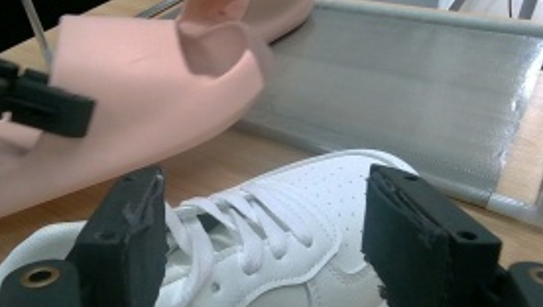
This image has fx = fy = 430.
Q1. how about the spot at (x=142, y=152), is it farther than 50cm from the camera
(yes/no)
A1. no

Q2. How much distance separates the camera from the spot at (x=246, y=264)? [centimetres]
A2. 14.9

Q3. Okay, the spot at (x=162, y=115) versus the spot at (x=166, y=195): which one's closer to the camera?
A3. spot at (x=162, y=115)

